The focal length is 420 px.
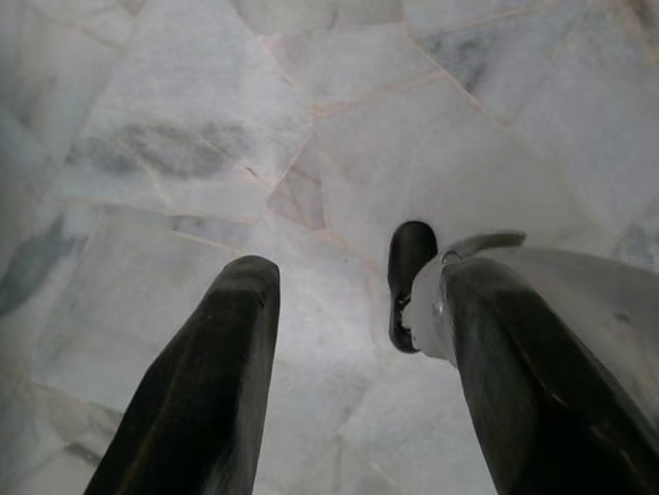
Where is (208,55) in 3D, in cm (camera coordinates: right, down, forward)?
(-20.0, -30.5, 66.4)

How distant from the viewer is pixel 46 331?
0.729 m

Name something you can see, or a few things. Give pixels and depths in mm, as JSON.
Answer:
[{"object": "marble floor", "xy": [185, 156], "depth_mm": 679}]

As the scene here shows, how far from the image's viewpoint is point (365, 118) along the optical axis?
64.8 centimetres

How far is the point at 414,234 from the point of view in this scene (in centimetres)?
63.3

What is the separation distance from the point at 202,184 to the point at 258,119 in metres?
0.138

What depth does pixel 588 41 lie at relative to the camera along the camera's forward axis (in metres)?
0.617

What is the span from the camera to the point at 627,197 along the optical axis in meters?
0.629

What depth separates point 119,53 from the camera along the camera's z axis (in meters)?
0.679

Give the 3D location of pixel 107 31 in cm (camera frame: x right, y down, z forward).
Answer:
(-37.0, -35.1, 68.0)

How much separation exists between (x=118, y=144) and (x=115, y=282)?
0.748 ft

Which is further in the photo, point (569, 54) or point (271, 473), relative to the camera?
point (271, 473)

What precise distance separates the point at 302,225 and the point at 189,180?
0.647 ft

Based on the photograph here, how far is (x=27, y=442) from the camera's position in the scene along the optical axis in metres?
0.760

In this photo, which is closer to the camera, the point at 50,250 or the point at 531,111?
the point at 531,111

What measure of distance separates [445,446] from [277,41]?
2.261 ft

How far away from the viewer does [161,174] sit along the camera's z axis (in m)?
0.685
